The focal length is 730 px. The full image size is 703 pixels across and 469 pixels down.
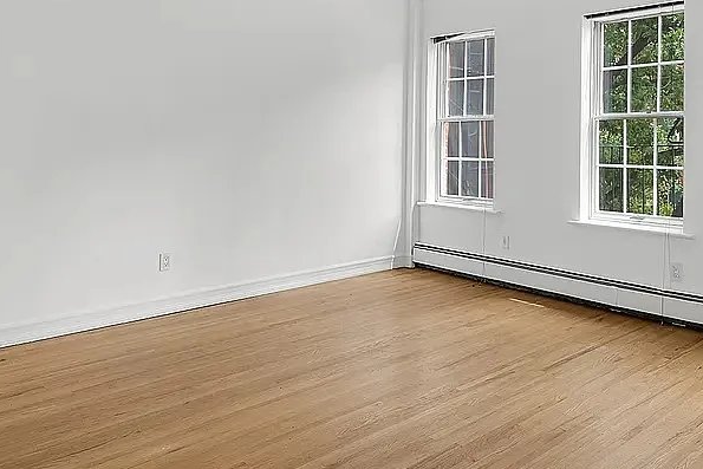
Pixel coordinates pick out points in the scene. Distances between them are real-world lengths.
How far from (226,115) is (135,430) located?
2757mm

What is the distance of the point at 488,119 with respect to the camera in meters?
6.20

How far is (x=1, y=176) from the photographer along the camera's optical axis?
15.5ft

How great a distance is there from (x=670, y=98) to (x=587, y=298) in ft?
5.23

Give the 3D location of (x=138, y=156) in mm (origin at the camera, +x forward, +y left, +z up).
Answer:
(5242, 1433, 557)

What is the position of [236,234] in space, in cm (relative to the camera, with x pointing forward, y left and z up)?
(578, 85, 2)

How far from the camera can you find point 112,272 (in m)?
5.23

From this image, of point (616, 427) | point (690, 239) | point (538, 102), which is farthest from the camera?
point (538, 102)

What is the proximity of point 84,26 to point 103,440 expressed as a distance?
2.77 metres

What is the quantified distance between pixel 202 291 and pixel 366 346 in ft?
5.37

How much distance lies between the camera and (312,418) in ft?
11.4

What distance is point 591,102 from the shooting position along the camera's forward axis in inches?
209

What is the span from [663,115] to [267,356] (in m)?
3.08

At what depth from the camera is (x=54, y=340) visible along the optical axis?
4.92 metres

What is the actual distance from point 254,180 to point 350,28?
159cm

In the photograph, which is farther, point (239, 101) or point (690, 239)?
point (239, 101)

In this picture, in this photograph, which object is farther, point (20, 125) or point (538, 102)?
point (538, 102)

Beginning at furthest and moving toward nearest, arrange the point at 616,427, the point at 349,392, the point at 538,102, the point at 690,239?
the point at 538,102
the point at 690,239
the point at 349,392
the point at 616,427

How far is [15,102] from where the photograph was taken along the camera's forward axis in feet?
15.4

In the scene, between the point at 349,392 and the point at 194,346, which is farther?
the point at 194,346

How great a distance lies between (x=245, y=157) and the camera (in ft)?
18.8

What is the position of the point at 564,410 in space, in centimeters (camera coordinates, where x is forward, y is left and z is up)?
(342, -101, -82)

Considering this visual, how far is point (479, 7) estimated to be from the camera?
605 centimetres
